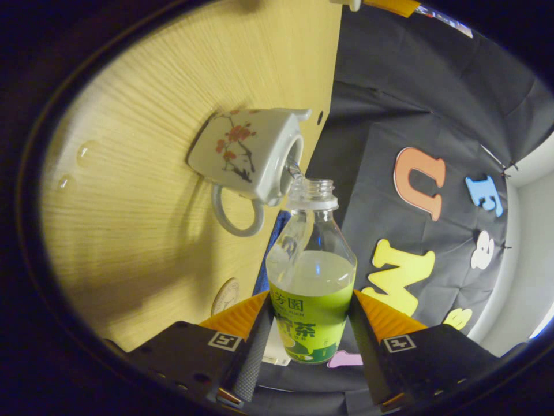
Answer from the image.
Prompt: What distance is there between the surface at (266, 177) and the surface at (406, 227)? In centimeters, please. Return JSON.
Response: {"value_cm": 71.7}

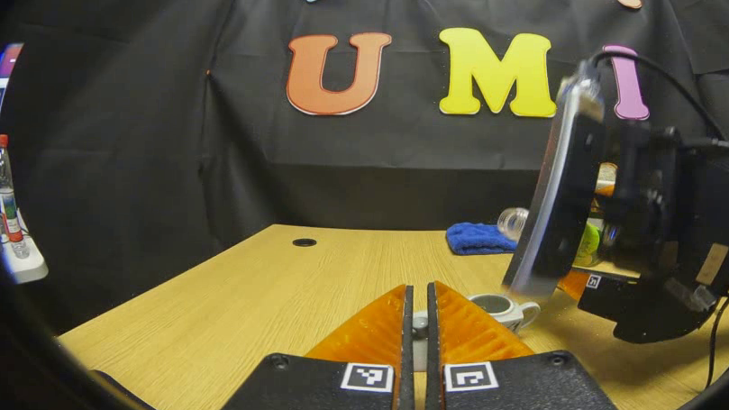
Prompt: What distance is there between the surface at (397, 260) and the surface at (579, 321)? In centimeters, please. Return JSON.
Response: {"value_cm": 33.2}

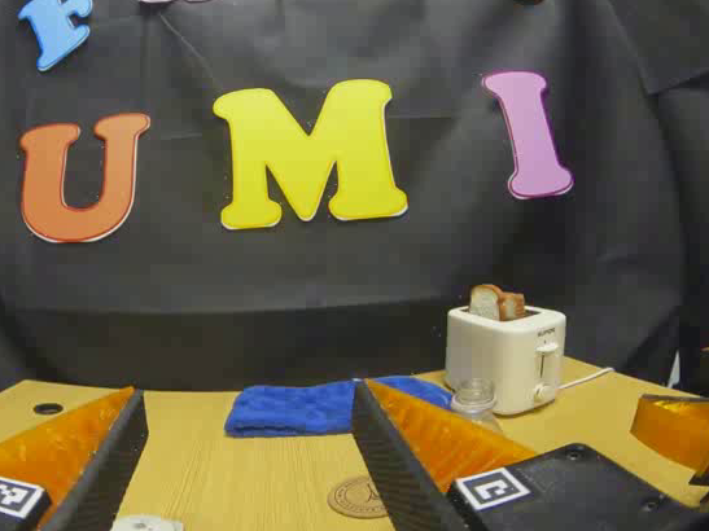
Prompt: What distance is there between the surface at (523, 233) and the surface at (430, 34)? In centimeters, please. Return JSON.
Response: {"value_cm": 49.1}

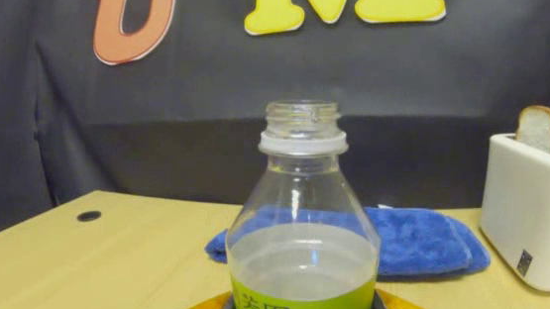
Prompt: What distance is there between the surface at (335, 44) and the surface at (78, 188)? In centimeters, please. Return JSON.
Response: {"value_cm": 86.0}

